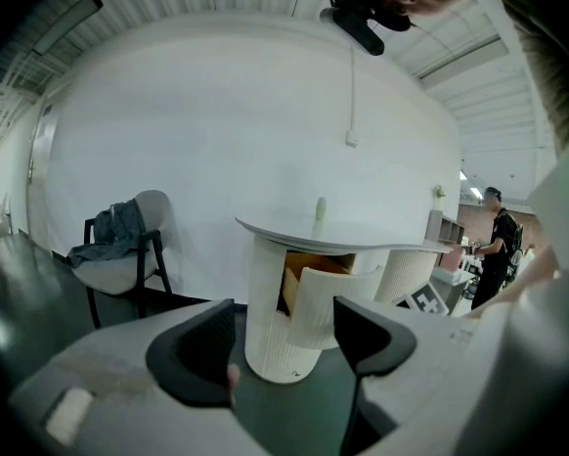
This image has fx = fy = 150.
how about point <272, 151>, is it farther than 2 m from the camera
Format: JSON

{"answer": false}

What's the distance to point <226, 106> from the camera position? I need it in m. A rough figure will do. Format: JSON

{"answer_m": 0.69}

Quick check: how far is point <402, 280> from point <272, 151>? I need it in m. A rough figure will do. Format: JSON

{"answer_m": 1.07}

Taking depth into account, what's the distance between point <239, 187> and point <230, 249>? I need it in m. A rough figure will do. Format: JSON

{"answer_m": 0.38}

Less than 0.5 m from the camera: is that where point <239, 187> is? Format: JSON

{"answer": false}

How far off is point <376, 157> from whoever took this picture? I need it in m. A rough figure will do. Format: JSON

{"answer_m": 0.92}

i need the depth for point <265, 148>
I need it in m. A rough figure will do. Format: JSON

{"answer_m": 0.78}

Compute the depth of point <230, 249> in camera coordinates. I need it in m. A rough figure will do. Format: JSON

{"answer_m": 0.86}

